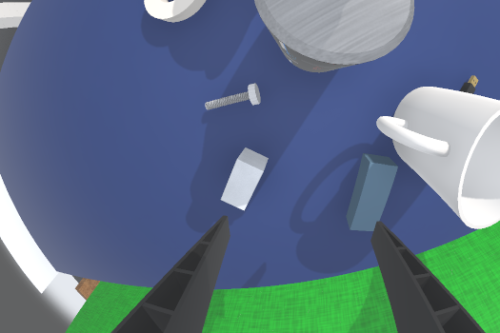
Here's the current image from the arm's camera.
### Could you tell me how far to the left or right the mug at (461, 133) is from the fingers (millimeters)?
Right 93 mm.

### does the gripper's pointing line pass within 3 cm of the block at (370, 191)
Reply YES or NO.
NO.

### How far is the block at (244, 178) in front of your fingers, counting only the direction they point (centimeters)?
~7.4 cm.

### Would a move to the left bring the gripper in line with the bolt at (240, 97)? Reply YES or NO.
YES.

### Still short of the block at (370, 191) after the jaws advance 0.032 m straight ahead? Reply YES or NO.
YES.

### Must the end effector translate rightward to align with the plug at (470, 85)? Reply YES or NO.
YES.

